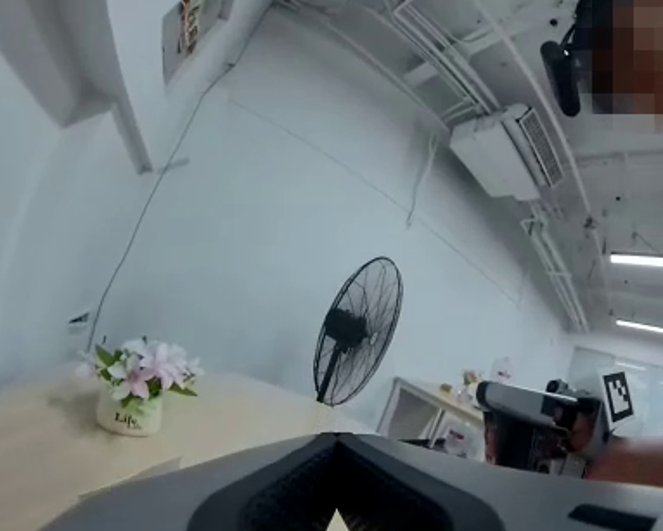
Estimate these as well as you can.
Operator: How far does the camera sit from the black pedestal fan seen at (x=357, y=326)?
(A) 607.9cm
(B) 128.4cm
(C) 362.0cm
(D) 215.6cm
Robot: B
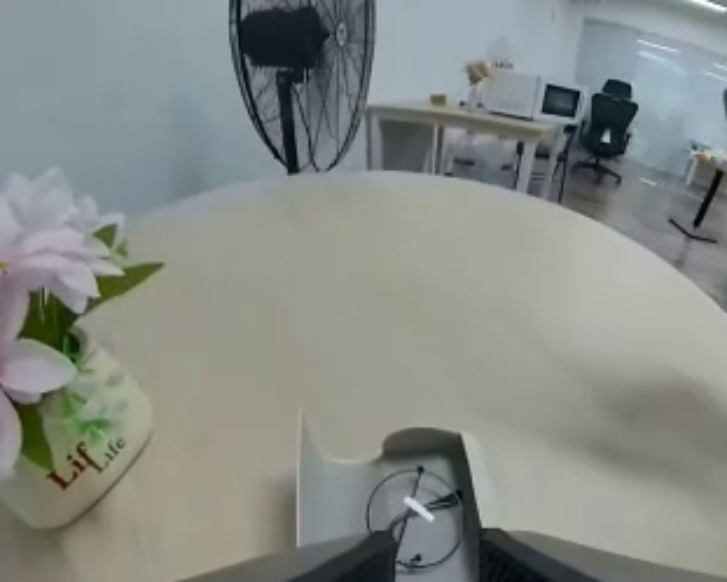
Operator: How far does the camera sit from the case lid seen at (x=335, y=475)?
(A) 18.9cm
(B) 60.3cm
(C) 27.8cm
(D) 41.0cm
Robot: A
